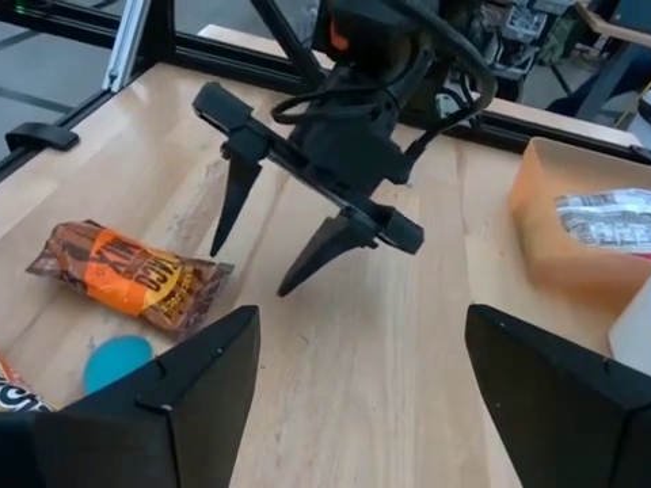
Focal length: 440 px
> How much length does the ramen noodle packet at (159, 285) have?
12.0 centimeters
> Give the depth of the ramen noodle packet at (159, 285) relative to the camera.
30.5 centimeters
